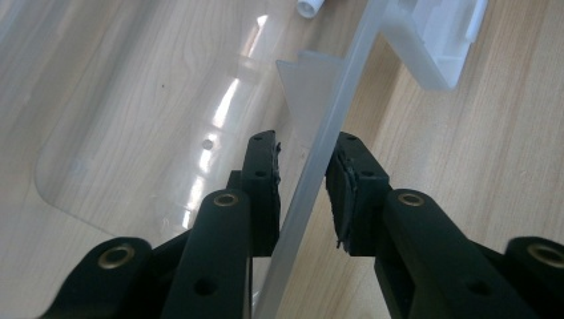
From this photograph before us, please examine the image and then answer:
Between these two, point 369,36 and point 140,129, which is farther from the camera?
point 140,129

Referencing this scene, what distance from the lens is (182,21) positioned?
0.196 metres

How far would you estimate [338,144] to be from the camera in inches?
3.89

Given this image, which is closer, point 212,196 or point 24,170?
point 212,196

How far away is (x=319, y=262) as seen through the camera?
0.156m

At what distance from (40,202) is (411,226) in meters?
0.219

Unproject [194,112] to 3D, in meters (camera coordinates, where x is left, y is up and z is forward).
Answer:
(0.055, 0.030, 0.182)

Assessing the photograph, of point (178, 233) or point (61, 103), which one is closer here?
point (178, 233)

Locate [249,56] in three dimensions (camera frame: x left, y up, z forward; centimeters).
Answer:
(2.1, 6.7, 18.5)

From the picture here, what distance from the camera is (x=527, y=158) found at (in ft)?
0.504

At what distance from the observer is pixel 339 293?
0.499ft

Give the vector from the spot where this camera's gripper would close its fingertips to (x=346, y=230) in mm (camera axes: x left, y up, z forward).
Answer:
(-9, -19, -27)

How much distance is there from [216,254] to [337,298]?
115 millimetres

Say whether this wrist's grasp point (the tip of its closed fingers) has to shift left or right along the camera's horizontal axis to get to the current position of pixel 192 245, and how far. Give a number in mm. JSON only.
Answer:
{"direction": "left", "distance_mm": 29}

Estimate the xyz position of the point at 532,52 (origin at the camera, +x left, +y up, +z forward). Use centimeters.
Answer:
(-14.4, 6.2, 16.5)

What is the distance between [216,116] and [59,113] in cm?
11.0

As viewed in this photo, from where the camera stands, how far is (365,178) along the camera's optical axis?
78mm

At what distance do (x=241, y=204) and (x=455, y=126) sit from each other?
0.142 m

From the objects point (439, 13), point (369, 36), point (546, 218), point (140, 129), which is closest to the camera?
point (369, 36)

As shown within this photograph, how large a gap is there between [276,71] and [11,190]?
0.189 metres

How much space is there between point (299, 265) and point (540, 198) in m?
0.130

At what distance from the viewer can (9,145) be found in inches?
7.58

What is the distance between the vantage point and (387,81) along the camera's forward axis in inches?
6.76

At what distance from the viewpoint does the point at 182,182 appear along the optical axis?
174mm

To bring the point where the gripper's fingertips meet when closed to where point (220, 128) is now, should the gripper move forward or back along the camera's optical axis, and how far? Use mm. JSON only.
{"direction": "forward", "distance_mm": 66}

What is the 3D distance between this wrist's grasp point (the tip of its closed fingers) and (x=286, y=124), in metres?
0.067

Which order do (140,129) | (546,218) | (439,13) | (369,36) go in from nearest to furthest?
1. (369,36)
2. (439,13)
3. (546,218)
4. (140,129)
